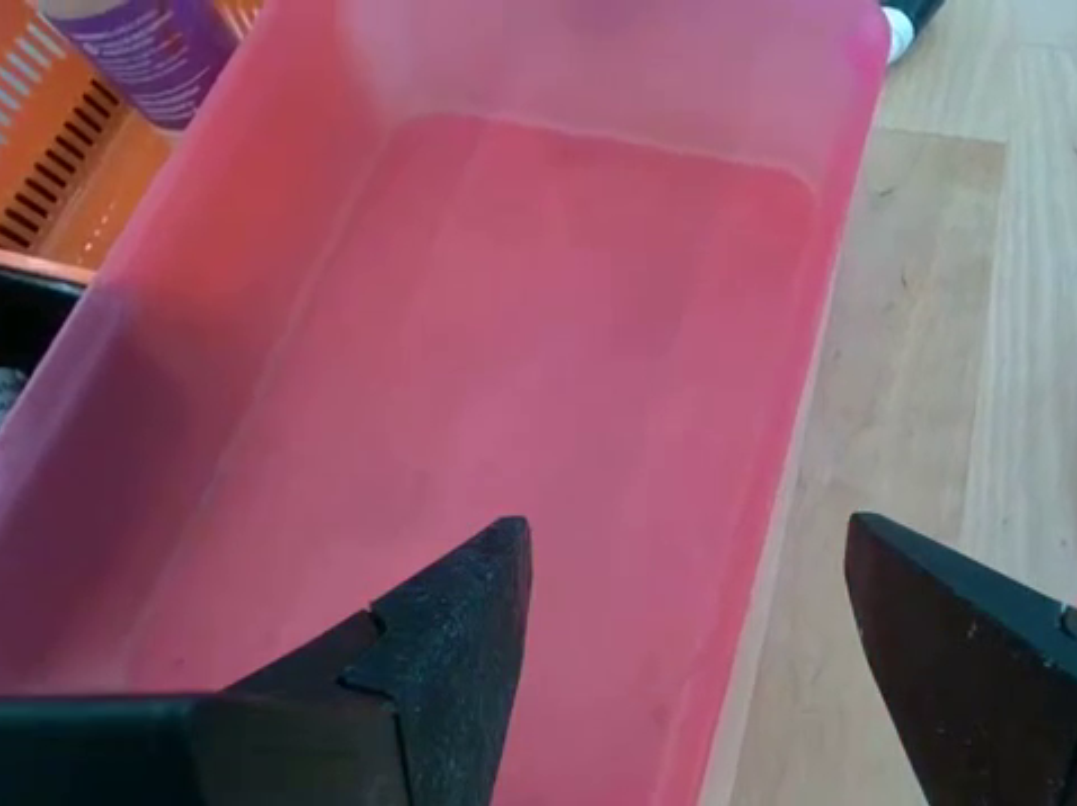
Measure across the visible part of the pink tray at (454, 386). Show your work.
Physical size ≈ 20.1 cm
Edge pixels: (89, 295), (793, 425)
Size in pixels = √((793 - 89)² + (425 - 295)²) = 716 px
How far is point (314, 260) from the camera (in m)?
0.262
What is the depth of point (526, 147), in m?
0.273
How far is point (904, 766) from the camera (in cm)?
18.8
